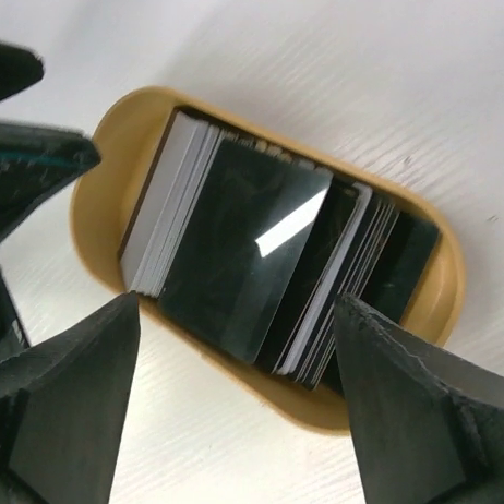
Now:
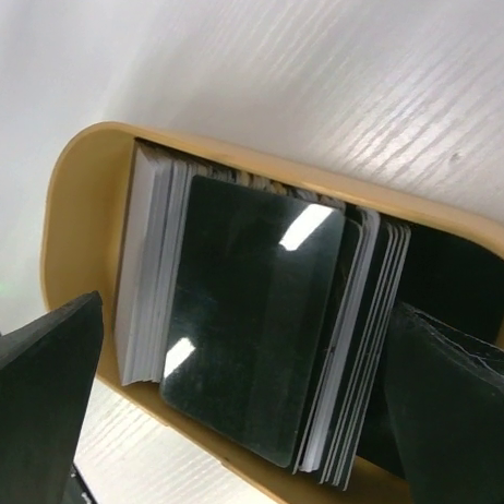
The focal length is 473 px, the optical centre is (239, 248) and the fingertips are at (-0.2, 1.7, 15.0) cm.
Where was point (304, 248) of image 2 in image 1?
[300, 202]
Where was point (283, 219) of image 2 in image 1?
[285, 180]
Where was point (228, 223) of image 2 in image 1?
[244, 177]
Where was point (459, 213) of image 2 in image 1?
[411, 194]
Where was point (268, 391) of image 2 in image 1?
[250, 303]
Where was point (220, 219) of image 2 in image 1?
[238, 173]
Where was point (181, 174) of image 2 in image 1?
[214, 134]
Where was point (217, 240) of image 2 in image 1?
[233, 188]
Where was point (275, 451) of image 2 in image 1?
[245, 350]
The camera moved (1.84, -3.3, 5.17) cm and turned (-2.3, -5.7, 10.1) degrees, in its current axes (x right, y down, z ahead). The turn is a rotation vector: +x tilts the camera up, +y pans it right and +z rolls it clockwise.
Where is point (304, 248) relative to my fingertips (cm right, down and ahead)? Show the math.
In image 1: (300, 202)
Lens distortion: small
With the camera's turn undone = (300, 202) rotated by (2.3, 5.7, -10.1) degrees = (338, 167)
Shift in y = 167 - 248 = -81 px
Pixels from centre = 167 - 248 = -81 px
Depth = (focal length * move down - pixels from centre * move ahead) / shift = (473 * (-3.3) - (-81) * 5.17) / (-81) = (-1560.9 - (-418.77)) / (-81) = -1142.13 / (-81) = 14.1 cm
Right of the camera = (x - centre x) * depth / focal length = (304 - 239) * 14.1 / 473 = 1.9 cm
Down from the camera = (y - centre y) * depth / focal length = (248 - 248) * 14.1 / 473 = 0.0 cm
Offset = (right, down, depth) - fingertips = (1.9, 0.0, 14.1) - (-0.2, 1.7, 15.0) = (2.1, -1.7, -0.9) cm
Is that point where the fingertips would close? maybe
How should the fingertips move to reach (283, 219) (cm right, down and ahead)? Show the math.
In image 1: (285, 180)
Lens distortion: small
With the camera's turn undone = (285, 180) rotated by (2.3, 5.7, -10.1) degrees = (319, 148)
Shift in y = 148 - 219 = -71 px
Pixels from centre = 148 - 248 = -100 px
Depth = (focal length * move down - pixels from centre * move ahead) / shift = (473 * (-3.3) - (-100) * 5.17) / (-71) = (-1560.9 - (-517)) / (-71) = -1043.9 / (-71) = 14.7 cm
Right of the camera = (x - centre x) * depth / focal length = (283 - 239) * 14.7 / 473 = 1.4 cm
Down from the camera = (y - centre y) * depth / focal length = (219 - 248) * 14.7 / 473 = -0.9 cm
Offset = (right, down, depth) - fingertips = (1.4, -0.9, 14.7) - (-0.2, 1.7, 15.0) = (1.6, -2.6, -0.3) cm
Is that point where the fingertips would close? no
